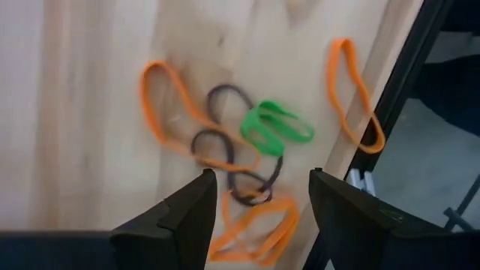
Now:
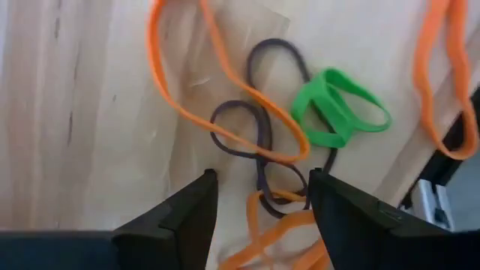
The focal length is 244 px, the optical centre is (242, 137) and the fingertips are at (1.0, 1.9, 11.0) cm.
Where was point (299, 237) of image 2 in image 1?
[264, 223]
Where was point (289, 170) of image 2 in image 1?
[247, 176]
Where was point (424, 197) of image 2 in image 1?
[353, 183]
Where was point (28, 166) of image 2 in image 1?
[55, 188]
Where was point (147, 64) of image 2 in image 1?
[137, 111]
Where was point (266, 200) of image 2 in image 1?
[236, 198]
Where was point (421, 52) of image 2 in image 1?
[330, 83]
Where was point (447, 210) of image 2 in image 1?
[372, 189]
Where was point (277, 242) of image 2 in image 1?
[246, 228]
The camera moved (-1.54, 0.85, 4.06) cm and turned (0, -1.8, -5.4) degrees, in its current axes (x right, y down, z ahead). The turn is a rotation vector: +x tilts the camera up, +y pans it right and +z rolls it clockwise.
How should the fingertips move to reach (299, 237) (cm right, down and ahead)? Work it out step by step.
Same point in image 1: (264, 223)
Lens distortion: small
With the camera's turn undone = (264, 223) rotated by (0, 1.8, 5.4) degrees = (264, 225)
Shift in x = 264 - 299 = -35 px
Pixels from centre = 264 - 242 = 22 px
Depth = (focal length * move right - pixels from centre * move ahead) / shift = (244 * (-1.54) - 22 * 4.06) / (-35) = (-375.76 - 89.32) / (-35) = -465.08 / (-35) = 13.3 cm
Right of the camera = (x - centre x) * depth / focal length = (299 - 242) * 13.3 / 244 = 3.1 cm
Down from the camera = (y - centre y) * depth / focal length = (237 - 137) * 13.3 / 244 = 5.5 cm
From the fingertips = (right, down, depth) - fingertips = (3.1, 5.5, 13.3) - (1.0, 1.9, 11.0) = (2.1, 3.6, 2.3) cm
Would closing now pinch that exact spot? no
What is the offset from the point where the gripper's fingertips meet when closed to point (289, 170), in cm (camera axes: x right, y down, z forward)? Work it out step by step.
Same point in image 1: (247, 176)
Lens distortion: small
With the camera's turn undone = (247, 176) rotated by (0, 1.8, 5.4) degrees = (251, 177)
Shift in x = 251 - 289 = -38 px
Pixels from centre = 251 - 242 = 9 px
Depth = (focal length * move right - pixels from centre * move ahead) / shift = (244 * (-1.54) - 9 * 4.06) / (-38) = (-375.76 - 36.54) / (-38) = -412.3 / (-38) = 10.8 cm
Right of the camera = (x - centre x) * depth / focal length = (289 - 242) * 10.8 / 244 = 2.1 cm
Down from the camera = (y - centre y) * depth / focal length = (170 - 137) * 10.8 / 244 = 1.5 cm
From the fingertips = (right, down, depth) - fingertips = (2.1, 1.5, 10.8) - (1.0, 1.9, 11.0) = (1.1, -0.4, -0.2) cm
Would closing now pinch that exact spot? yes
